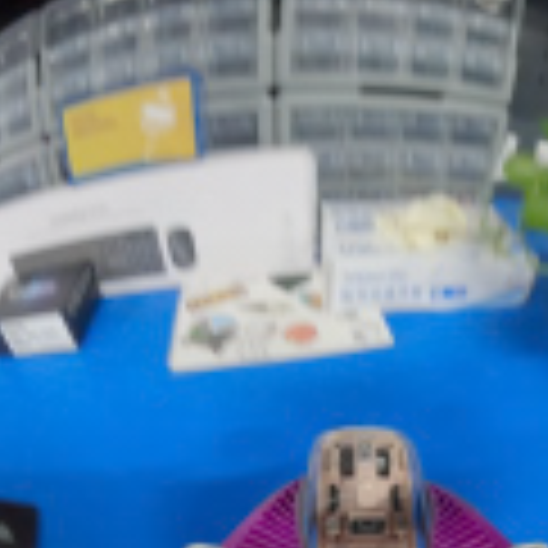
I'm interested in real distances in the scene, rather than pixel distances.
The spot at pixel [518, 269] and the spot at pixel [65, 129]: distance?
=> approx. 501 millimeters
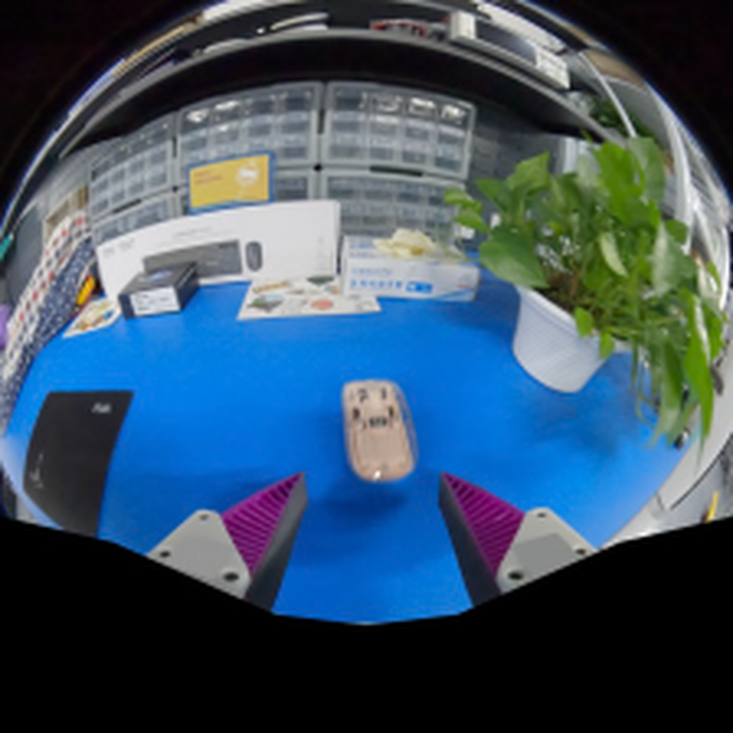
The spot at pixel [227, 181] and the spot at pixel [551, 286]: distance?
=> approx. 512 millimeters
